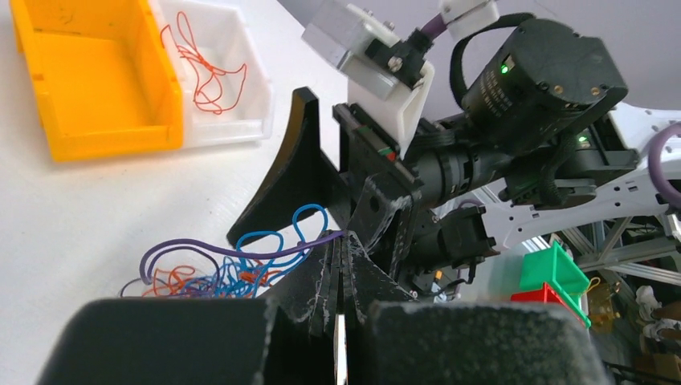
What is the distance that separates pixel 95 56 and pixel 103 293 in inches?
10.94

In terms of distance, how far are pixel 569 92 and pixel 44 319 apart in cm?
42.5

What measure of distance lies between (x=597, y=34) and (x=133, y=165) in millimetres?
707

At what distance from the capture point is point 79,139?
331 millimetres

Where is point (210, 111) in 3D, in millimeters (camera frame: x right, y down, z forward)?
(-177, -116, 470)

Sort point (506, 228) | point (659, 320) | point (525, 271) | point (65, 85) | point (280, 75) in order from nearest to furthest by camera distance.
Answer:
point (65, 85), point (506, 228), point (280, 75), point (525, 271), point (659, 320)

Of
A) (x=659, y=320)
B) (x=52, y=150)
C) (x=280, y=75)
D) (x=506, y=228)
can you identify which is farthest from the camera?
(x=659, y=320)

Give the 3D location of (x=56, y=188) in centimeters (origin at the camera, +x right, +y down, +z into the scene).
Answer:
(-28.1, -1.0, 34.1)

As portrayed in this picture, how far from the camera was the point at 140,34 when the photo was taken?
39.2cm

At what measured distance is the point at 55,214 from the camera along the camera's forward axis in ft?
1.09

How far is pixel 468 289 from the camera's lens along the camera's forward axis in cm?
63.4

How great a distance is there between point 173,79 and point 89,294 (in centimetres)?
22.8

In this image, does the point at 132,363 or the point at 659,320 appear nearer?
the point at 132,363

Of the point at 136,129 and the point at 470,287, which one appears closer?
the point at 136,129

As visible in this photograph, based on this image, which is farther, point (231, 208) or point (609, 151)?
point (231, 208)

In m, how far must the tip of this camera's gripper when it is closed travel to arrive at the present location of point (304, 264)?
0.05

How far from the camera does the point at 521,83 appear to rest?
17.5cm

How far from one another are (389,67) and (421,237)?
0.48m

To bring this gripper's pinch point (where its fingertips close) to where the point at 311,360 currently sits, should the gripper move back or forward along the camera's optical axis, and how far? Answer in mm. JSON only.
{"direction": "back", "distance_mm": 95}

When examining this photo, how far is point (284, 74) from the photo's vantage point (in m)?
0.58

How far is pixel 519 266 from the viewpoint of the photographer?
776mm

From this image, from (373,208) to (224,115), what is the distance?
37.6cm

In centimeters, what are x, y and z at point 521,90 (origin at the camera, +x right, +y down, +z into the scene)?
(9.4, -5.6, 17.7)

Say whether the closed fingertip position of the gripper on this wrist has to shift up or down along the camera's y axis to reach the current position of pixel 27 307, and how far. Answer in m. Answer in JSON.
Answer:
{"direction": "down", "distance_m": 0.076}

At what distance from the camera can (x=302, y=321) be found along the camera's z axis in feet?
0.14

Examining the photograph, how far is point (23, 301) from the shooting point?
0.30m

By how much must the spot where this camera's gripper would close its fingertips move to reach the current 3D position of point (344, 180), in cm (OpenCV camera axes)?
(0.4, -3.0, 8.9)
